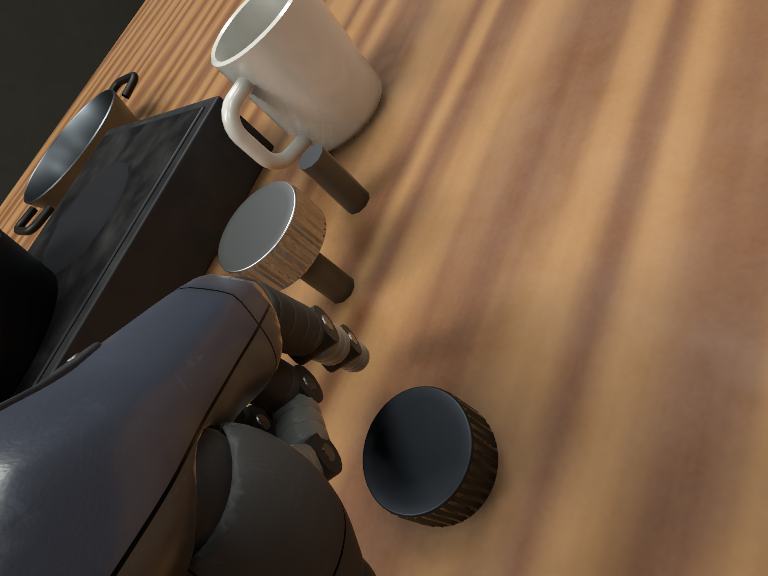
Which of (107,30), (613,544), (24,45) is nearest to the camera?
(613,544)

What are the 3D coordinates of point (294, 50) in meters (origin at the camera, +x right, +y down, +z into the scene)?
(-0.054, -0.142, 0.312)

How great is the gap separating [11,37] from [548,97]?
681.6 cm

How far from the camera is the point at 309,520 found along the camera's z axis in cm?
9.7

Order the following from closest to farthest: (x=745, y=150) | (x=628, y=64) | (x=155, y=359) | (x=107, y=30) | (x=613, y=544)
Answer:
1. (x=155, y=359)
2. (x=613, y=544)
3. (x=745, y=150)
4. (x=628, y=64)
5. (x=107, y=30)

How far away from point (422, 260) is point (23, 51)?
6.80 meters

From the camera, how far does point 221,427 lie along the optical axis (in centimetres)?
10.0

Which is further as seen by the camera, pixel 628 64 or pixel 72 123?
pixel 72 123

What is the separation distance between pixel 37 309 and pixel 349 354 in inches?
10.55

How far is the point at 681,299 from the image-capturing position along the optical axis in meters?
0.18

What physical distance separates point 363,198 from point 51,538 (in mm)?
268

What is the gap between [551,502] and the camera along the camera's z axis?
0.18 meters

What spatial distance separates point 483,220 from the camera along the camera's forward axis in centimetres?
25.7

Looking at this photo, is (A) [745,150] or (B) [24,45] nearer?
(A) [745,150]

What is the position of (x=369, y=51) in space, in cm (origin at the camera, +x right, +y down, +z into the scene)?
(-1.2, -18.8, 41.5)

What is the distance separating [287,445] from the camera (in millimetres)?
105

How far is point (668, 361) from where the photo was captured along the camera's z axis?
0.18m

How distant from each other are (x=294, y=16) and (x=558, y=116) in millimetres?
163

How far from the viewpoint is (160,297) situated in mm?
370

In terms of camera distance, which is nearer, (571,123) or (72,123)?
(571,123)

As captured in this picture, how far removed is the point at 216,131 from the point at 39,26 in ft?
22.01

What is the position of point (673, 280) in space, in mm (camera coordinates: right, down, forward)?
(105, -3, 189)

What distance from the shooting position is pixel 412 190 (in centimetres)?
30.0
